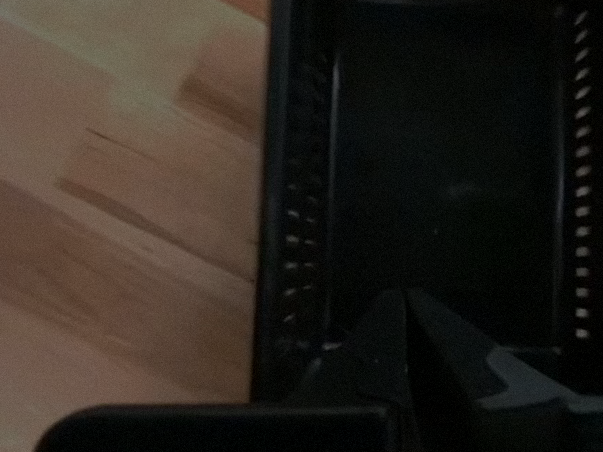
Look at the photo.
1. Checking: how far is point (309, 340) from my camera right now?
0.147m
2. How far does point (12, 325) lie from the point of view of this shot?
0.179m
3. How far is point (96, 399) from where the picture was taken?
0.175m
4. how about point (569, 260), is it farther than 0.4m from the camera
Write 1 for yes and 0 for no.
0
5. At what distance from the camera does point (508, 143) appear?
0.169m
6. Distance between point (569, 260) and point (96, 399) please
0.183m
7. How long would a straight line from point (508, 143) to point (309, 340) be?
0.107m
